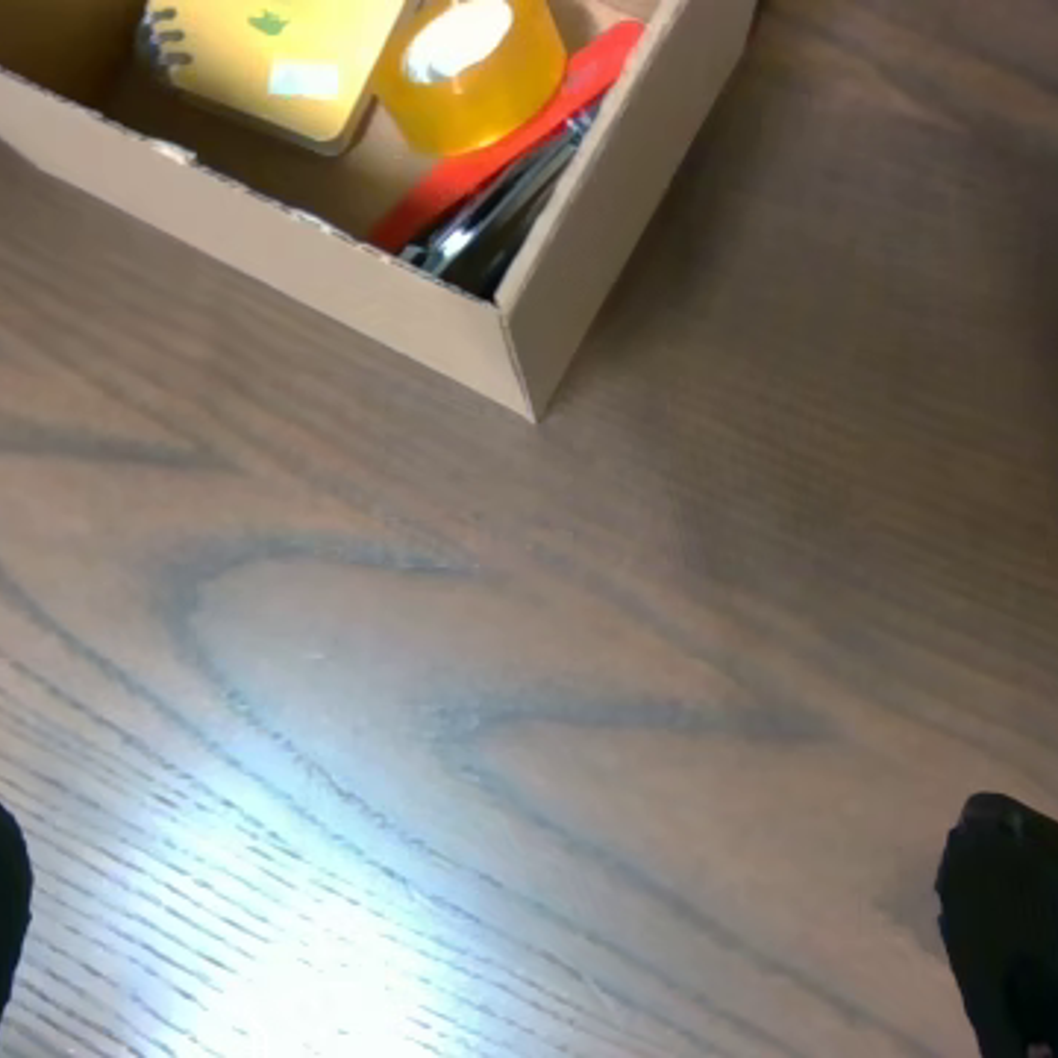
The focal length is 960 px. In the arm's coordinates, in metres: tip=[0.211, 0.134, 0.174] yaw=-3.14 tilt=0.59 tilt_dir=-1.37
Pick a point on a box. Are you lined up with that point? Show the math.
Box: at (265, 204)
Spot straight below the gripper: (556, 740)
Offset right in the picture ≈ -0.056 m
Offset up in the picture ≈ 0.117 m
Picture right, in the arm's axes = (cos(yaw), sin(yaw)) = (cos(-3.14), sin(-3.14)) = (-1.000, -0.002)
Picture up, in the arm's axes = (-sin(yaw), cos(yaw)) = (0.002, -1.000)
Move = offset right * picture right + offset up * picture up = -0.056 * (-1.000, -0.002) + 0.117 * (0.002, -1.000) = (0.056, -0.117) m
New position = tip + move = (0.211, 0.134) + (0.056, -0.117) = (0.267, 0.017) m
Length of the move = sqrt(0.056^2 + (-0.117)^2) = 0.130 m
Lined up (within 0.02 m)? 0.130 >= 0.02, so no
